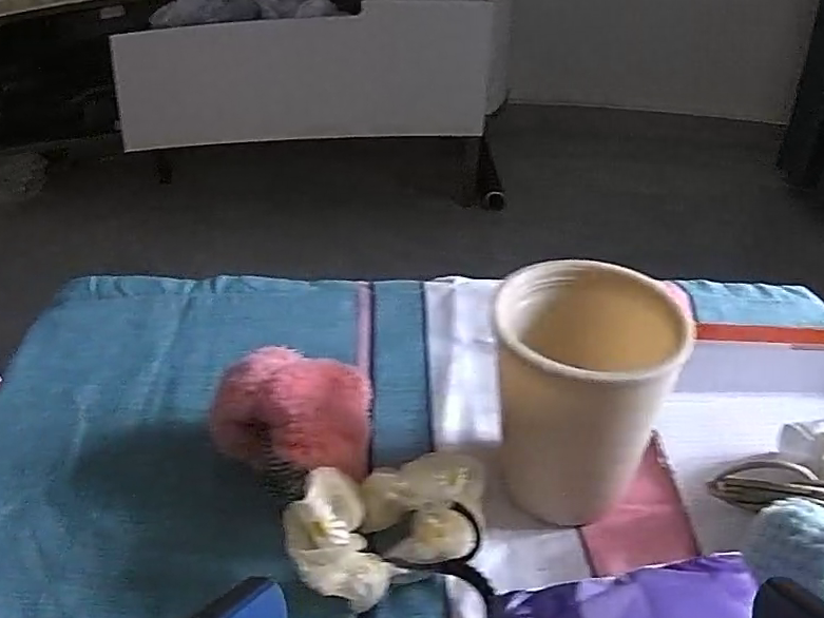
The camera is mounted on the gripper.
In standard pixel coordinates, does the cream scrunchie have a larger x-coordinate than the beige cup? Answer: no
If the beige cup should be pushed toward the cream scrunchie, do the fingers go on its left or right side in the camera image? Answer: right
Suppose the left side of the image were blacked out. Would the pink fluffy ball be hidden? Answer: yes
